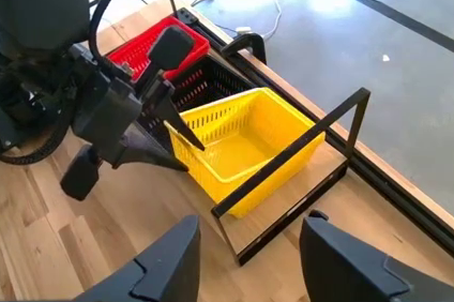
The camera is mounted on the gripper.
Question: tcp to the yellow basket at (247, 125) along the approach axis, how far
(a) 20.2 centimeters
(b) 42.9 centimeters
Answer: (b)

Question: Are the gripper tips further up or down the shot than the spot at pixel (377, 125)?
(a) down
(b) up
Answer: (a)

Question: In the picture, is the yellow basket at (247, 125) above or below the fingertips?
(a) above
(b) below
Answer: (a)

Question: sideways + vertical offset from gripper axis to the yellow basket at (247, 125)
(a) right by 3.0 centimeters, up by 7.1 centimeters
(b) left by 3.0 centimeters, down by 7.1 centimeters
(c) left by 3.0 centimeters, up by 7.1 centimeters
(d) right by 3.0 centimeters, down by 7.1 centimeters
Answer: (d)

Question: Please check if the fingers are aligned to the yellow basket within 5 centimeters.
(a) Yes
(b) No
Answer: (b)

